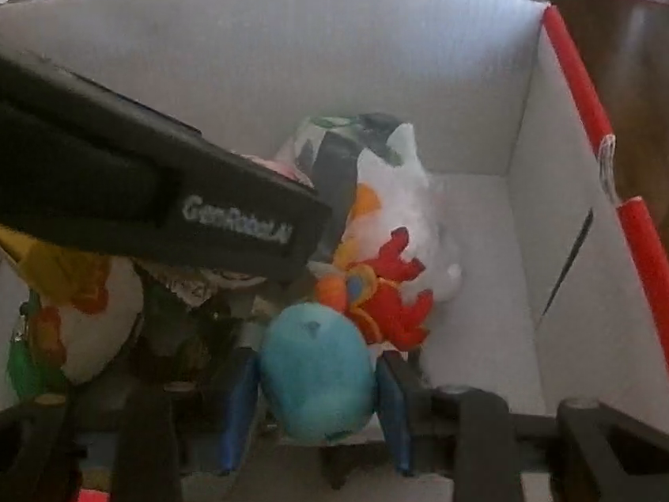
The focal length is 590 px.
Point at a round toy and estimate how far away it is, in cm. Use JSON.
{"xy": [316, 363], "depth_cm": 13.0}
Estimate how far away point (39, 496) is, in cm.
6.3
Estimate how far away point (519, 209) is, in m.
0.28
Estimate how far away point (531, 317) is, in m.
0.25
